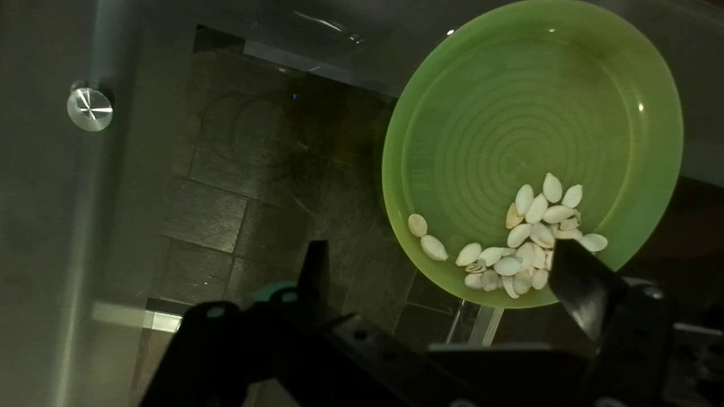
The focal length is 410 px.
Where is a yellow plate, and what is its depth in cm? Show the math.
Pixel: (531, 107)
Opposite edges: (391, 225), (672, 77)
Size in the image = √((672 - 391)² + (225 - 77)²) = 318 px
Actual size ≈ 18.6 cm
Depth = focal length · actual size / size in the image = 410 · 18.6 / 318 = 24.0 cm
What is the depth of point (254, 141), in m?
0.260
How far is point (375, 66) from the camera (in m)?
0.252
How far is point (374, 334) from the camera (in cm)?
9.2
